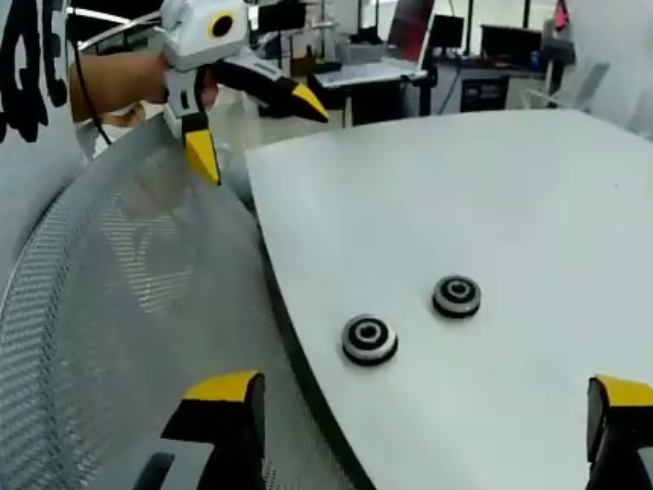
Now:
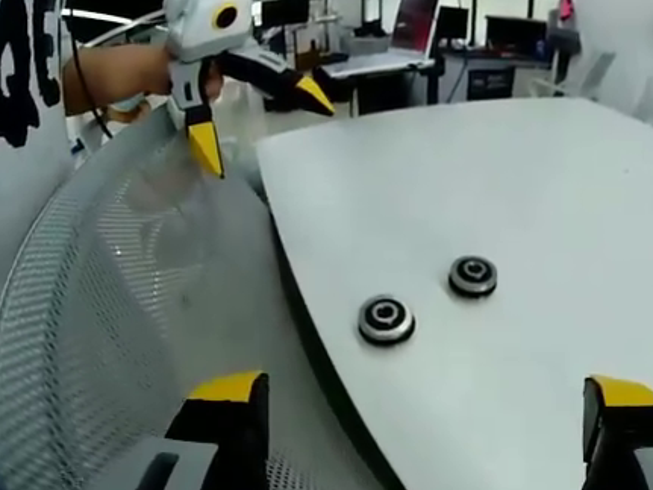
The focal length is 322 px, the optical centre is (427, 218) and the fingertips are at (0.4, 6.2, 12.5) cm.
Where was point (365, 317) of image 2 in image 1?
[349, 336]
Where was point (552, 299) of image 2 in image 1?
[537, 318]
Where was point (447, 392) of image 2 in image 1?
[429, 410]
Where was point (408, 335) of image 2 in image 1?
[391, 354]
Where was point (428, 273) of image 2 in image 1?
[412, 292]
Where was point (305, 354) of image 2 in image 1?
[290, 367]
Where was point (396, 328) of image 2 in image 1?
[378, 348]
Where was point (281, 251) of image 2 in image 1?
[267, 262]
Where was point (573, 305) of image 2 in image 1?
[559, 324]
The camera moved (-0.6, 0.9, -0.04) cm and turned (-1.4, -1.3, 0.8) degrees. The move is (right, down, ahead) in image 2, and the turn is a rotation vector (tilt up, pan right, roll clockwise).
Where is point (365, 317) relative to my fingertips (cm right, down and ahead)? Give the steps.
Match in image 1: (349, 336)
Lens distortion: too large to triangulate
Depth by eye ≈ 23.0 cm
Right of the camera ≈ -4.6 cm
Down from the camera ≈ 7.4 cm
From the fingertips = (right, down, depth) - fingertips = (-4.6, 7.4, 23.0) - (0.4, 6.2, 12.5) = (-5.0, 1.2, 10.5) cm
Would the fingertips close on that exact spot? no
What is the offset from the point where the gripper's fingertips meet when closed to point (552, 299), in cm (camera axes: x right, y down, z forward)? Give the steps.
Match in image 1: (537, 318)
Lens distortion: too large to triangulate
Depth by eye ≈ 26.1 cm
Right of the camera ≈ 10.9 cm
Down from the camera ≈ 7.1 cm
From the fingertips = (right, down, depth) - fingertips = (10.9, 7.1, 26.1) - (0.4, 6.2, 12.5) = (10.5, 0.9, 13.6) cm
Would the fingertips close on that exact spot? no
